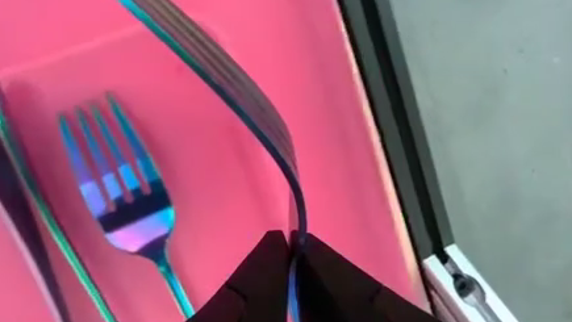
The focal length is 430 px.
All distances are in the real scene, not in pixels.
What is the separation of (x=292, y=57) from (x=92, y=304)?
118 mm

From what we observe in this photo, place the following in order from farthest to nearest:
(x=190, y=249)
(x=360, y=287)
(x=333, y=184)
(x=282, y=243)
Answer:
(x=333, y=184), (x=190, y=249), (x=282, y=243), (x=360, y=287)

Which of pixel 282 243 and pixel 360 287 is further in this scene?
pixel 282 243

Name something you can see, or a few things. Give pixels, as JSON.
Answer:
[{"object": "iridescent blue fork", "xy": [221, 82]}]

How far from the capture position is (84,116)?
138 millimetres

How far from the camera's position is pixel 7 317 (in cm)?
13.9

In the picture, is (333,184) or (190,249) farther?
(333,184)

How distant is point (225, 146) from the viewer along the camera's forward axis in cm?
15.8

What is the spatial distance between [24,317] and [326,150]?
0.423 feet

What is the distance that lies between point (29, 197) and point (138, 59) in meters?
0.059

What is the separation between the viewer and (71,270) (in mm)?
144

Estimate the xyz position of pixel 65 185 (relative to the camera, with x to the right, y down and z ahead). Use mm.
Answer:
(-76, 8, 140)

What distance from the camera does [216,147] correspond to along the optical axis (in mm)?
157

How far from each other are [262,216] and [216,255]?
0.024m

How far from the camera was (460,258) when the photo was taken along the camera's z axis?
20.5 cm

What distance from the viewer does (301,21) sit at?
0.162 metres

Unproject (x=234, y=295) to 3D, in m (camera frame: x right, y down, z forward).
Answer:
(-0.009, 0.022, 0.070)

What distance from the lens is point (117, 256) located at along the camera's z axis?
14.9cm
